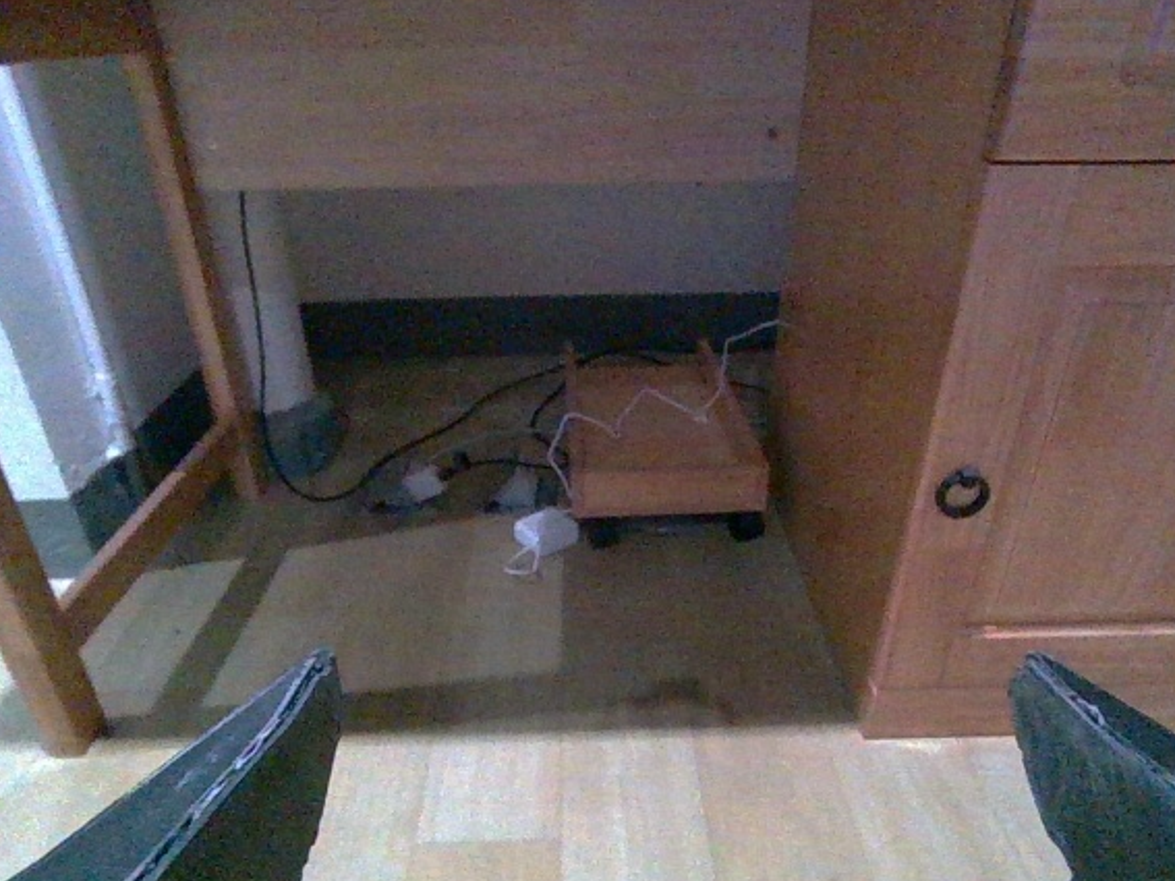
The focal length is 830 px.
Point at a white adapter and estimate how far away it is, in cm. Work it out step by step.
Position in the image: (543, 531)
Opposite edges: (520, 542), (575, 520)
Apparent span = √((575 - 520)² + (542 - 520)²) = 59 px
Actual span ≈ 7.9 cm
Depth = focal length · actual span / apparent span = 830 · 7.9 / 59 = 111.1 cm
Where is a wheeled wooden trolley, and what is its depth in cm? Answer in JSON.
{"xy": [722, 477], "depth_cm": 105.9}
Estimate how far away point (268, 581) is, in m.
1.028
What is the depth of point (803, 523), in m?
0.990
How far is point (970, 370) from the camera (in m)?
0.609
